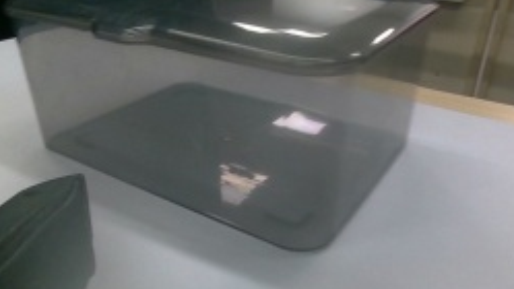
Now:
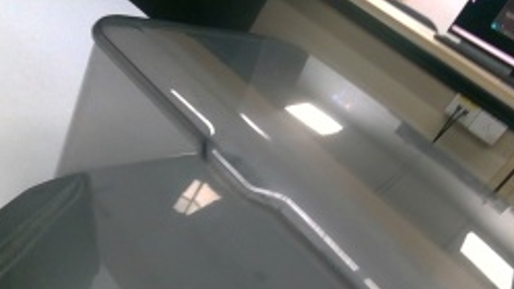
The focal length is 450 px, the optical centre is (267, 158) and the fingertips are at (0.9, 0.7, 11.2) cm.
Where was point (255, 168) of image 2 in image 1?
[128, 18]
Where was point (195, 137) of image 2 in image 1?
[87, 25]
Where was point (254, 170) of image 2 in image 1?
[128, 20]
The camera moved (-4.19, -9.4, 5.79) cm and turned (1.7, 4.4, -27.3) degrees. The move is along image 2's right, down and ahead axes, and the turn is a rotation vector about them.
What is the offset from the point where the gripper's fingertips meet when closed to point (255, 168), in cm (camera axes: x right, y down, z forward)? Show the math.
Same point in image 1: (128, 18)
Lens distortion: small
Without the rotation = (128, 18) rotated by (-1.7, -4.4, 27.3) degrees = (171, -27)
Shift in y = -27 - 168 = -195 px
Pixels from centre = -27 - 158 = -185 px
Depth = (focal length × move down - pixels from centre × move ahead) / shift = (450 × (-9.4) - (-185) × 5.79) / (-195) = (-4230 - (-1071.15)) / (-195) = -3158.85 / (-195) = 16.2 cm
Right of the camera = (x - centre x) × depth / focal length = (255 - 267) × 16.2 / 450 = -0.4 cm
Down from the camera = (y - centre y) × depth / focal length = (168 - 158) × 16.2 / 450 = 0.4 cm
Offset = (right, down, depth) - fingertips = (-0.4, 0.4, 16.2) - (0.9, 0.7, 11.2) = (-1.3, -0.3, 5.0) cm
Is that point where the fingertips would close? no
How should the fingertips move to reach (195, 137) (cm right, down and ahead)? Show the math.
Same point in image 1: (87, 25)
Lens distortion: small
Without the rotation = (87, 25) rotated by (-1.7, -4.4, 27.3) degrees = (130, -41)
Shift in y = -41 - 137 = -178 px
Pixels from centre = -41 - 158 = -199 px
Depth = (focal length × move down - pixels from centre × move ahead) / shift = (450 × (-9.4) - (-199) × 5.79) / (-178) = (-4230 - (-1152.21)) / (-178) = -3077.79 / (-178) = 17.3 cm
Right of the camera = (x - centre x) × depth / focal length = (195 - 267) × 17.3 / 450 = -2.8 cm
Down from the camera = (y - centre y) × depth / focal length = (137 - 158) × 17.3 / 450 = -0.8 cm
Offset = (right, down, depth) - fingertips = (-2.8, -0.8, 17.3) - (0.9, 0.7, 11.2) = (-3.7, -1.5, 6.1) cm
Is that point where the fingertips would close? no
